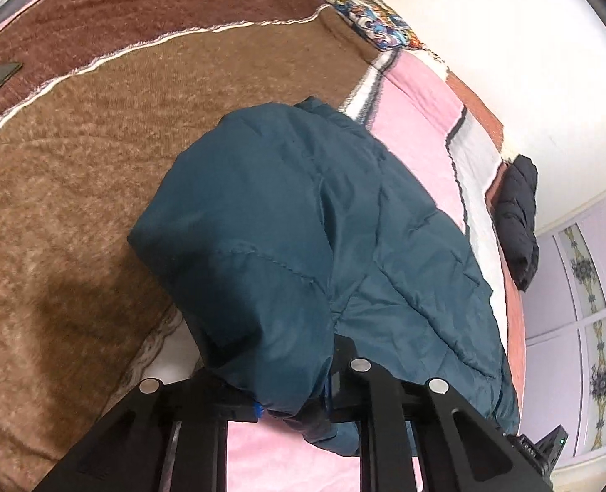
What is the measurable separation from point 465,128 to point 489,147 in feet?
0.599

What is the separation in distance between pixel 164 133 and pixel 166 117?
0.022 m

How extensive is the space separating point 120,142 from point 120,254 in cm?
10.5

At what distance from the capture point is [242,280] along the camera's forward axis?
0.232 feet

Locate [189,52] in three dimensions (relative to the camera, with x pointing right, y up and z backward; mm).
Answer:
(-152, 271, -259)

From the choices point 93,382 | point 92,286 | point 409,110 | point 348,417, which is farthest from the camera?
point 409,110

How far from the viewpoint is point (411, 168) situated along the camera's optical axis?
46.2cm

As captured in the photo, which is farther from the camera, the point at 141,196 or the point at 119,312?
the point at 141,196

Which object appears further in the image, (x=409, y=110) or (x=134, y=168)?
(x=409, y=110)

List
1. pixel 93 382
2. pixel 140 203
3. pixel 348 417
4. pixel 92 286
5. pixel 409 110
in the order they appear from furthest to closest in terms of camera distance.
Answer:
pixel 409 110 → pixel 140 203 → pixel 92 286 → pixel 93 382 → pixel 348 417

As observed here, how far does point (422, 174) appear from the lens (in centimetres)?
48.7

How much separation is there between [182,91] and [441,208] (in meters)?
0.497

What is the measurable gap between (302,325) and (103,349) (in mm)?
141

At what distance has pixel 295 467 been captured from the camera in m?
0.158

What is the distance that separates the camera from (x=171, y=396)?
0.201 feet

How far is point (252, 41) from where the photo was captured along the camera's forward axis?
35.8 centimetres

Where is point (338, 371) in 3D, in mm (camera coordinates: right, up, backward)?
(12, -40, -76)

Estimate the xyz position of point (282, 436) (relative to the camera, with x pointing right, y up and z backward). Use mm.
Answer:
(-14, -151, -165)

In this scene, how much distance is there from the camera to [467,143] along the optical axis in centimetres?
87.5

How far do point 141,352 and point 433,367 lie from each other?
0.231 metres

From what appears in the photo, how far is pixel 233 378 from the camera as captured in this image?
6.3cm

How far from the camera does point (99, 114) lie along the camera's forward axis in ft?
0.541

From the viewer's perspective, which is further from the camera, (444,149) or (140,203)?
(444,149)
